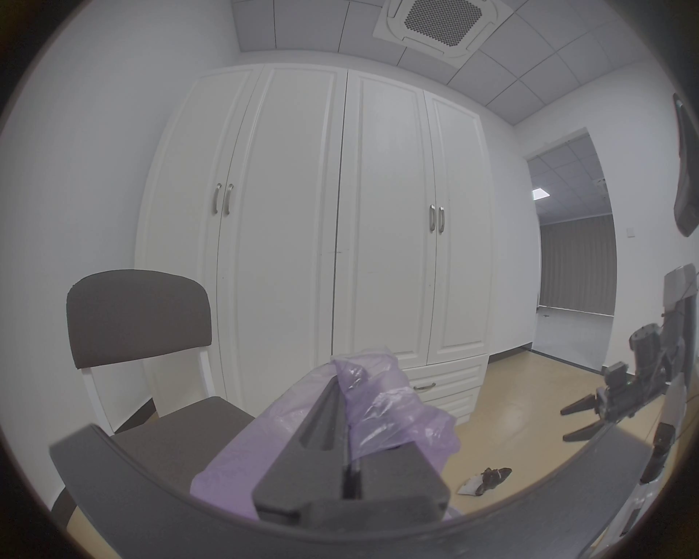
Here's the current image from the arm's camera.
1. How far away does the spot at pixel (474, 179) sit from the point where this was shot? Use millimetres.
Roughly 734 mm
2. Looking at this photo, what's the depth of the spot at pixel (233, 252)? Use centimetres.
Roughly 56 cm
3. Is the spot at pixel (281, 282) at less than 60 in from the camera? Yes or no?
Yes
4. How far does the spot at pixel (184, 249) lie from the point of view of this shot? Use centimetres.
Roughly 52 cm
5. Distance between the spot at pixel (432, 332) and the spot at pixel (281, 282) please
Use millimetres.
Roughly 611 mm
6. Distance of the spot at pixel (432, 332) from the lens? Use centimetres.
Roughly 72 cm
